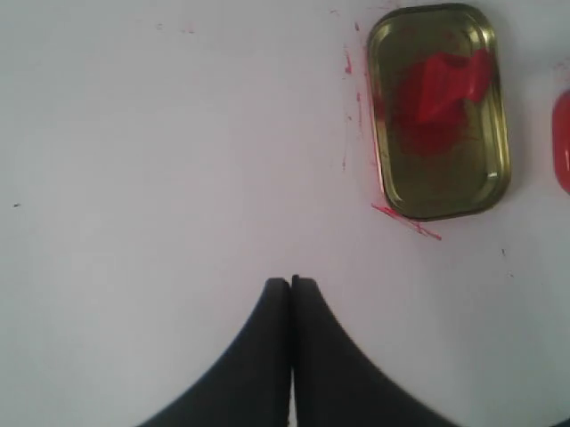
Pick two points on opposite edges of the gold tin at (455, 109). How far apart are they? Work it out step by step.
Real size ~ 8.4 cm
Opposite edges: (374, 119), (502, 104)
Apparent size = sqrt((502 - 374)**2 + (119 - 104)**2) = 129 px
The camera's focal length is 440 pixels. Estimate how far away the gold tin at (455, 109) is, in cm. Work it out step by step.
Distance = focal length * real size / apparent size = 440 * 8.4 / 129 = 28.7 cm
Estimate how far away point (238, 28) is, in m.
0.275
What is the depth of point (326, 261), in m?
0.280
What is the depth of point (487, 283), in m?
0.291
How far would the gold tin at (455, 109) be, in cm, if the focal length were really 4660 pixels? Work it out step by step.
Distance = focal length * real size / apparent size = 4660 * 8.4 / 129 = 303.4 cm
